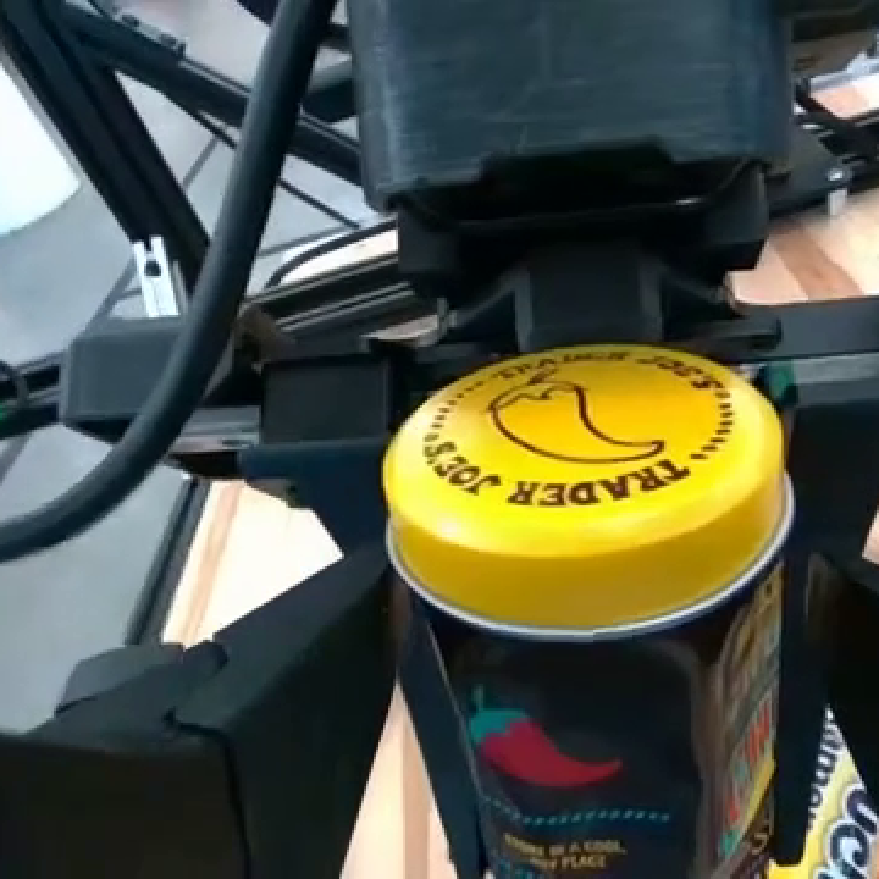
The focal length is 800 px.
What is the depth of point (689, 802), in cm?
10.0
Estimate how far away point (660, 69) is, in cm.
8.4
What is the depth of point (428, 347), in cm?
14.2
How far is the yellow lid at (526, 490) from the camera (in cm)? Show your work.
Physical size ≈ 4.3 cm
Edges: (387, 497), (782, 479)
Size in the image = sqrt((782 - 387)^2 + (497 - 479)^2) = 395 px
Depth = focal length * physical size / size in the image = 800 * 4.3 / 395 = 8.7 cm
